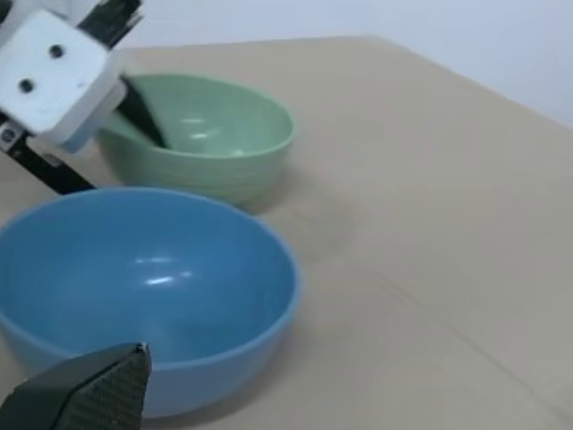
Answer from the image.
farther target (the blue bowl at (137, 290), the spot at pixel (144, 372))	The blue bowl at (137, 290).
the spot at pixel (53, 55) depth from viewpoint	12.8 inches.
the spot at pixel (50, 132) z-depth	12.5 inches.
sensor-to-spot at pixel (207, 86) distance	19.5 inches.
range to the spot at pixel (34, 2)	13.0 inches.
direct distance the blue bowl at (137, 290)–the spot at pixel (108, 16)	5.4 inches.
